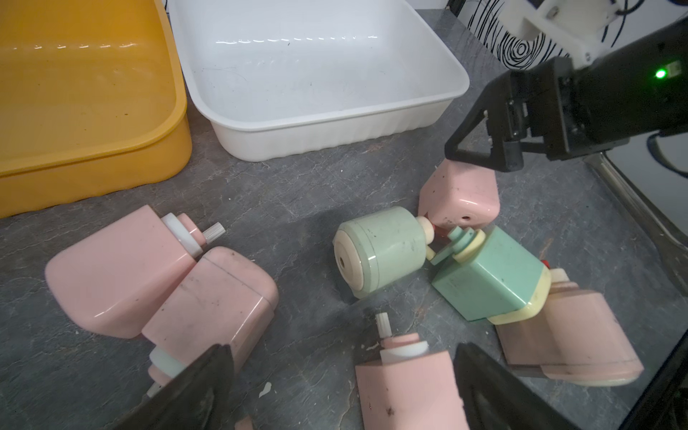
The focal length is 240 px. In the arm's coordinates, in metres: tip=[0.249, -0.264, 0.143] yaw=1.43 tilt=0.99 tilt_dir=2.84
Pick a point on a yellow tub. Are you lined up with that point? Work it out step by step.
Yellow tub: at (94, 126)
Where the gripper would land if lowered straight down: (306, 356)
Error right in the image ≈ -0.247 m
Error up in the image ≈ 0.208 m
Image right, in the arm's axes = (cos(yaw), sin(yaw)) = (cos(1.43), sin(1.43)) = (0.140, 0.990)
Image up, in the arm's axes = (-sin(yaw), cos(yaw)) = (-0.990, 0.140)
Move = error right * image right + error up * image up = -0.247 * (0.140, 0.990) + 0.208 * (-0.990, 0.140) = (-0.240, -0.215) m
New position = tip + move = (0.249, -0.264) + (-0.240, -0.215) = (0.009, -0.479) m
Distance to move = sqrt((-0.240)^2 + (-0.215)^2) = 0.322 m
Lined up (within 0.02 m)? 0.322 >= 0.02, so no
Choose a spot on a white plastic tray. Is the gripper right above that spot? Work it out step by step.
White plastic tray: at (306, 75)
Where the gripper would land if lowered straight down: (306, 356)
Error right in the image ≈ -0.025 m
Error up in the image ≈ 0.359 m
Image right, in the arm's axes = (cos(yaw), sin(yaw)) = (cos(1.43), sin(1.43)) = (0.140, 0.990)
Image up, in the arm's axes = (-sin(yaw), cos(yaw)) = (-0.990, 0.140)
Move = error right * image right + error up * image up = -0.025 * (0.140, 0.990) + 0.359 * (-0.990, 0.140) = (-0.359, 0.026) m
New position = tip + move = (0.249, -0.264) + (-0.359, 0.026) = (-0.110, -0.238) m
Distance to move = sqrt((-0.359)^2 + 0.026^2) = 0.360 m
Lined up (within 0.02 m)? 0.360 >= 0.02, so no
